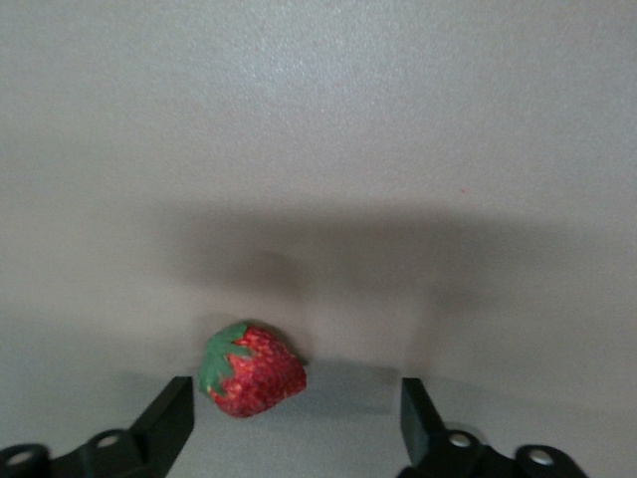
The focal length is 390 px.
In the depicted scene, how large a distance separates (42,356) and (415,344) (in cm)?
15.2

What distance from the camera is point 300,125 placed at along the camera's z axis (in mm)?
130

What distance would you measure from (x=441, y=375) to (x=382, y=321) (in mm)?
33

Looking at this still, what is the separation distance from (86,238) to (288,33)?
10.4 centimetres

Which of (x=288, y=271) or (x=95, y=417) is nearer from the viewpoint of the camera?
(x=288, y=271)

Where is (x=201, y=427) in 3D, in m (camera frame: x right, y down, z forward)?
(-0.051, 0.078, 0.162)

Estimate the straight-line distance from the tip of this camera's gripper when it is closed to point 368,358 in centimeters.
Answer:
3.7

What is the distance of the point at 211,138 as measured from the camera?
0.133 meters

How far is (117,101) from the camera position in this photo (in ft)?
0.432

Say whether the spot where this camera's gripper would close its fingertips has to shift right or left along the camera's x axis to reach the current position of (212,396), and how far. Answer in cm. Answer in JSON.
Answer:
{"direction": "left", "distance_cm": 2.7}

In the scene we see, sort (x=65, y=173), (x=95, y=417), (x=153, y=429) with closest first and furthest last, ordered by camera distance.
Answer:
1. (x=153, y=429)
2. (x=65, y=173)
3. (x=95, y=417)

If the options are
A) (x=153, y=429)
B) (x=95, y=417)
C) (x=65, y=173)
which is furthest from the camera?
(x=95, y=417)

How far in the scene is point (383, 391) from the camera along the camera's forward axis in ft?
0.499

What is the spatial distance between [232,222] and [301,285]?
0.034 m

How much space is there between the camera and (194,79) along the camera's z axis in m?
0.129

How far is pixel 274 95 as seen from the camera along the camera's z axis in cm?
12.8

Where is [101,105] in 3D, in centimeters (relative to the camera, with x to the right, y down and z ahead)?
(-7.6, -4.8, 13.2)

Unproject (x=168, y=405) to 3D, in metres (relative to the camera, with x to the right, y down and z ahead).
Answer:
(-0.051, 0.055, 0.129)

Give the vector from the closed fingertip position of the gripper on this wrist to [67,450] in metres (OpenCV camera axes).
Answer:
(-0.102, 0.029, 0.004)

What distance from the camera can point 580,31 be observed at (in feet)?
0.387

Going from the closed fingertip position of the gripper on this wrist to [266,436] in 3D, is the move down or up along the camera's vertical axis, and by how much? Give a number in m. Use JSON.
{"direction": "down", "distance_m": 0.019}

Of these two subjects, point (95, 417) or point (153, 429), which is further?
point (95, 417)

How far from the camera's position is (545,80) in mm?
122

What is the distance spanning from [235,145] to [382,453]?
135 millimetres

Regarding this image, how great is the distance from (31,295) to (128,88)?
0.091 m

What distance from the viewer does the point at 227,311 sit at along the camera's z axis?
5.82 inches

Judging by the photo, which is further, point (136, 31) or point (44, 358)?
point (44, 358)
